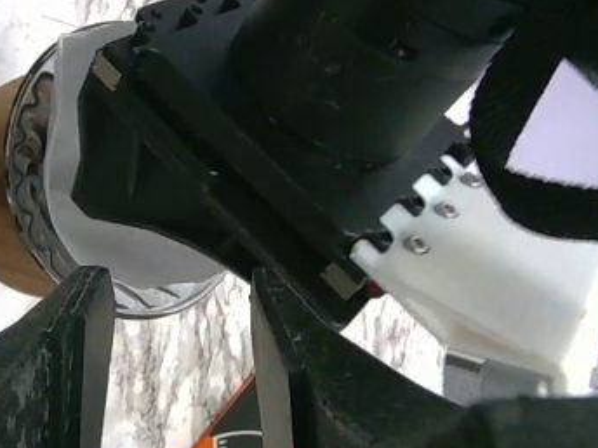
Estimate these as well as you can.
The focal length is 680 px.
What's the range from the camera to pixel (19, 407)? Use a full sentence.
In camera coordinates, pixel (19, 407) has a depth of 7.6 centimeters.
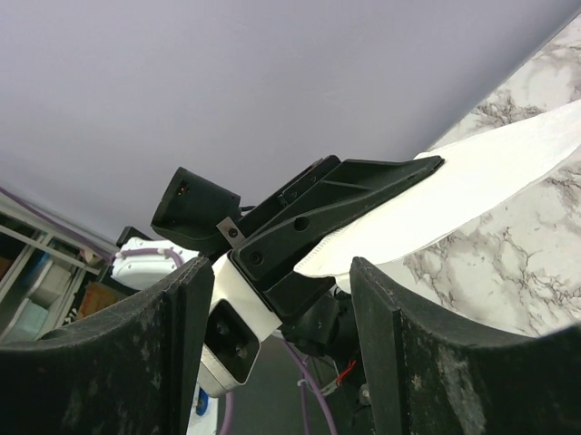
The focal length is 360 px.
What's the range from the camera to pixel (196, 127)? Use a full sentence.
In camera coordinates, pixel (196, 127) has a depth of 62.9 centimeters.
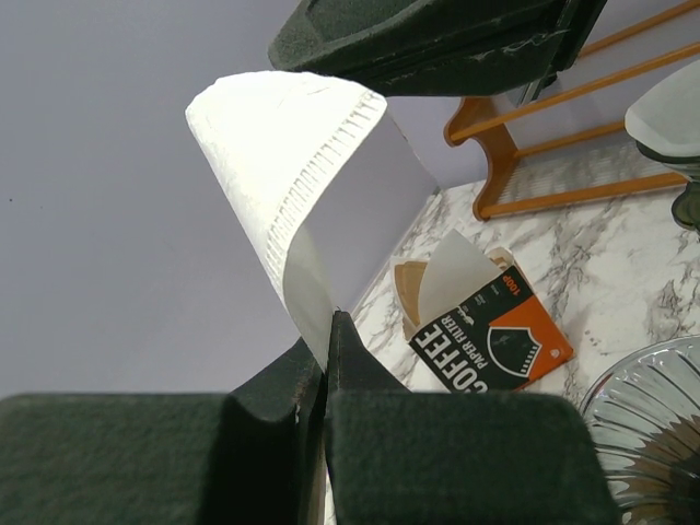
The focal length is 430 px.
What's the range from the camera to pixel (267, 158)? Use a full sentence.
In camera coordinates, pixel (267, 158) has a depth of 8.9 centimeters.
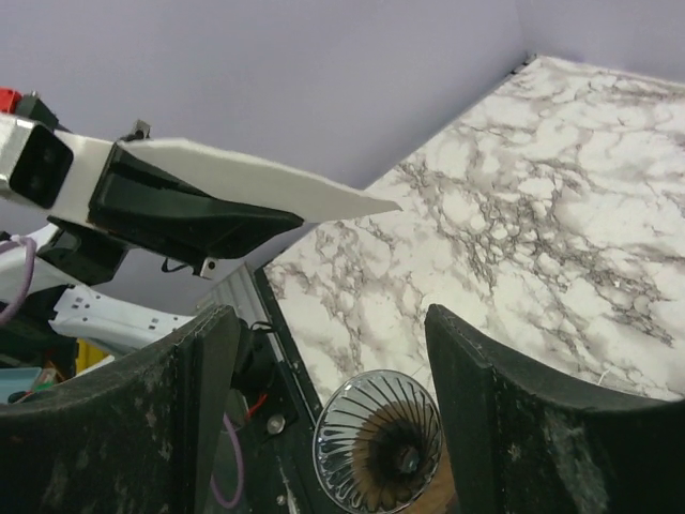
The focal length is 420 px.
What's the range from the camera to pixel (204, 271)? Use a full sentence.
In camera coordinates, pixel (204, 271) has a depth of 31.3 centimeters.
